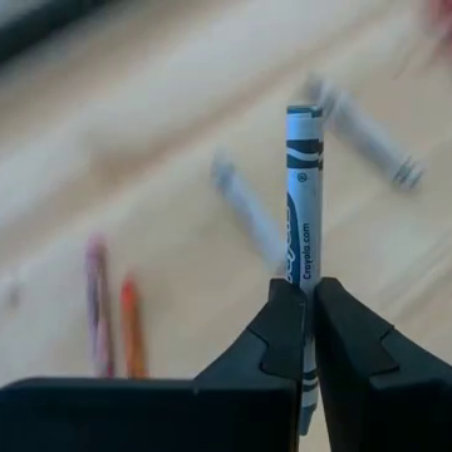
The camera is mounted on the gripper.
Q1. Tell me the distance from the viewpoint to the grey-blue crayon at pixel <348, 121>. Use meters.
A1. 0.253 meters.

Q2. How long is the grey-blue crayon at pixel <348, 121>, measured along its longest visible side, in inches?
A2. 3.7 inches.

